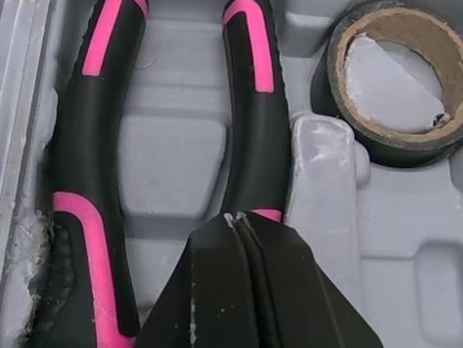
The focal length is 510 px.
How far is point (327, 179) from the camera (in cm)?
11.3
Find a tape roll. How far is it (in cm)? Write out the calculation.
Location: (408, 25)
Edges: (350, 10), (453, 146)
Span in the image = sqrt((453 - 350)^2 + (146 - 10)^2) = 171 px
Real span: about 4.2 cm
Depth = focal length * real span / span in the image = 510 * 4.2 / 171 = 12.5 cm
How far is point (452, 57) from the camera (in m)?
0.13
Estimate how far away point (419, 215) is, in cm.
11.6
